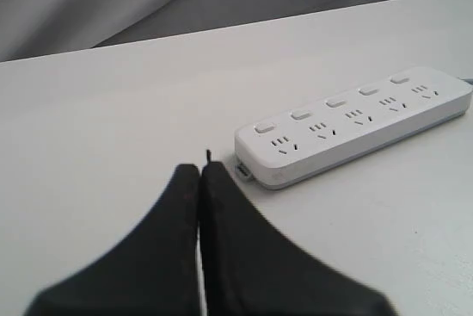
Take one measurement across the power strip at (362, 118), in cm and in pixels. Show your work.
Physical span ≈ 25.0 cm
Opposite edges: (237, 167), (462, 80)
Apparent span = √((462 - 237)² + (167 - 80)²) = 241 px
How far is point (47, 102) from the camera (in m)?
0.540
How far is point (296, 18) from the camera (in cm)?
69.9
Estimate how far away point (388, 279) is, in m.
0.293
